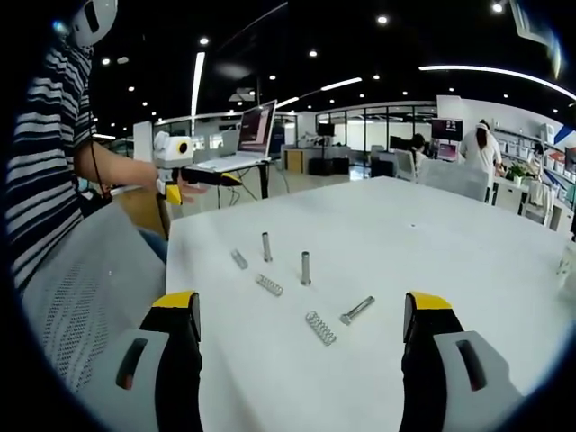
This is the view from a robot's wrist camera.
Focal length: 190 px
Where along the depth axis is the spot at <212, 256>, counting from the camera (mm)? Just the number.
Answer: 377
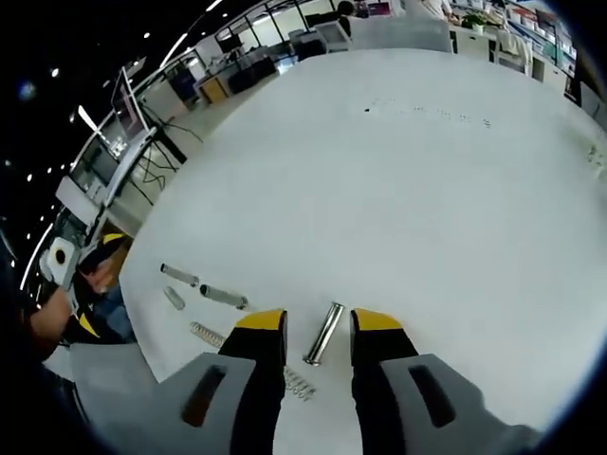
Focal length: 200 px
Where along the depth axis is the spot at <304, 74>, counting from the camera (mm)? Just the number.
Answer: 563
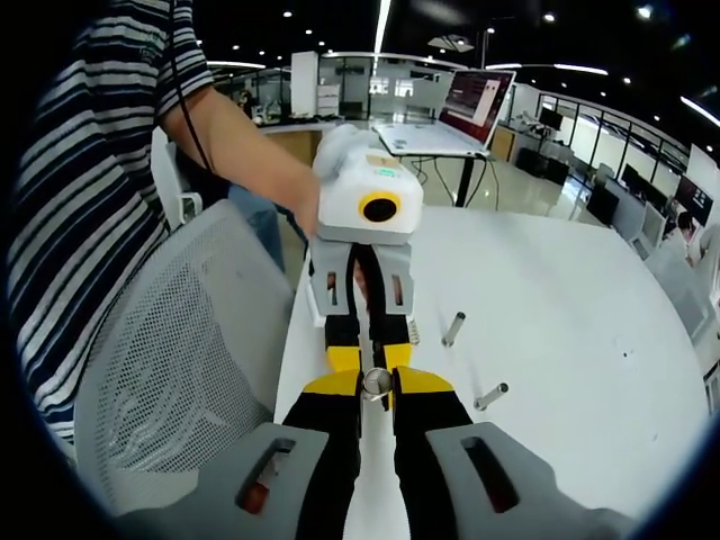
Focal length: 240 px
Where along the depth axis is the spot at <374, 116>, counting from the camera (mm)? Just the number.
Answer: 4612
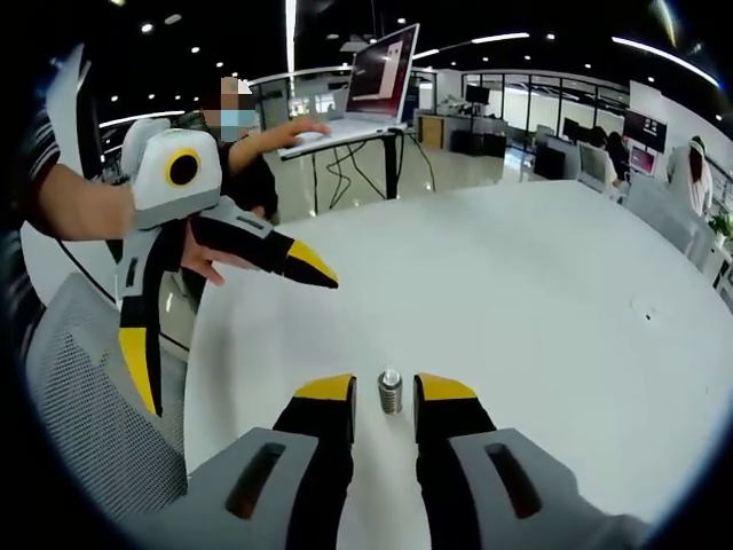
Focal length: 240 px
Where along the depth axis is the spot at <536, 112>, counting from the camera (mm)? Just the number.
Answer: 3447
